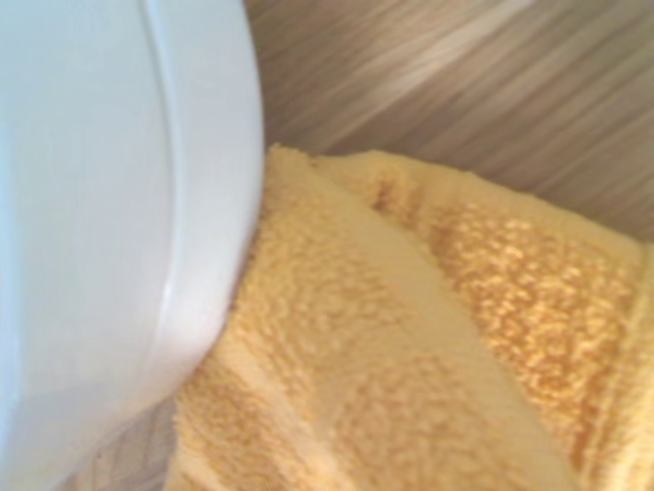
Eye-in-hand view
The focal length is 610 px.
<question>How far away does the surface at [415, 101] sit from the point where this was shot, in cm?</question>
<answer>14.0 cm.</answer>
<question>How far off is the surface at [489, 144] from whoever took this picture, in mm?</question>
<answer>137 mm.</answer>
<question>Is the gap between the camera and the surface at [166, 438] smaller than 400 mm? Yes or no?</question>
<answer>Yes.</answer>
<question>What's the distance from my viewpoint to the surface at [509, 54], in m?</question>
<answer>0.131 m.</answer>
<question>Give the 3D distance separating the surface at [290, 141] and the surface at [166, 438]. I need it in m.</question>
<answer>0.105 m.</answer>
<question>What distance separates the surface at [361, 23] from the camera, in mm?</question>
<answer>140 mm.</answer>
